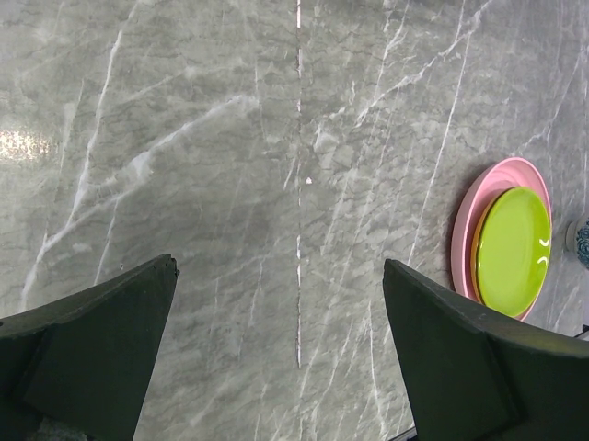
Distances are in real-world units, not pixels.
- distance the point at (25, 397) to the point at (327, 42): 28.2 cm.
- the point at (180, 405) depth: 23.5 cm.
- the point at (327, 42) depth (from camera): 27.7 cm.
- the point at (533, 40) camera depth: 45.2 cm.
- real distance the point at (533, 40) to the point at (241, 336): 50.3 cm.
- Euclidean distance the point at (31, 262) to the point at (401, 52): 32.2 cm.
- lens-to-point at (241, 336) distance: 25.6 cm.
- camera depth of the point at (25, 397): 6.7 cm.
